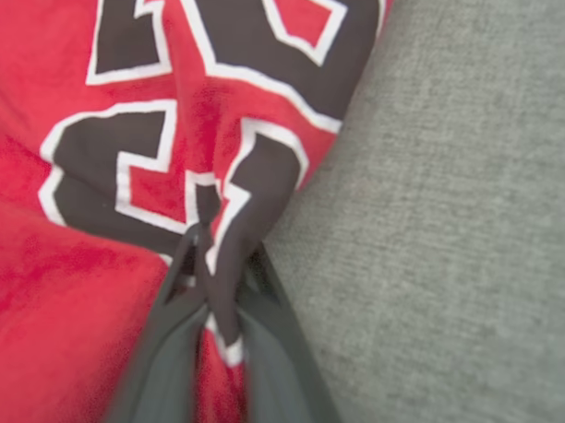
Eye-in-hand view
1. What's the camera's distance to the spot at (228, 261)? (in cm) Just the number.
7.7
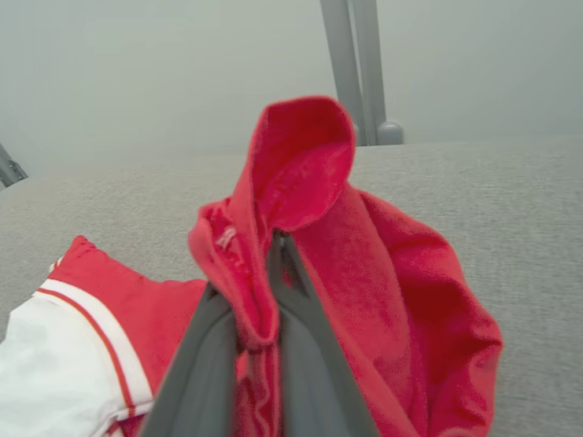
2. What's the camera's distance to the spot at (455, 41)? (in cm) Just the number.
55.2
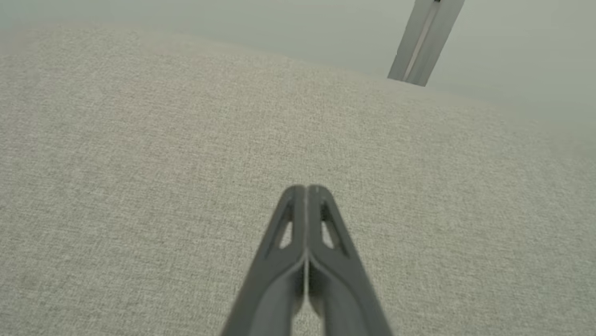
3. What's the camera's distance to the spot at (265, 69)? (in cm) Just the number.
39.8
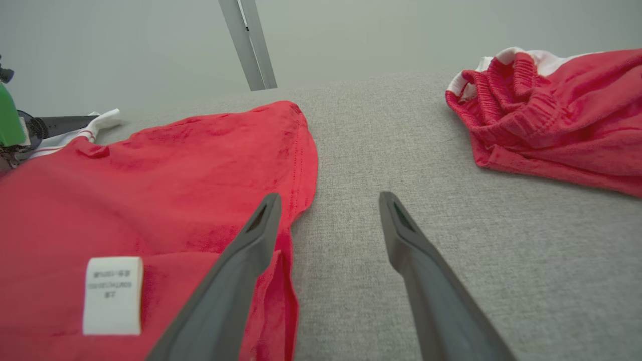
4. What's the camera's distance to the spot at (142, 98)? (in cm) Just the number.
67.7
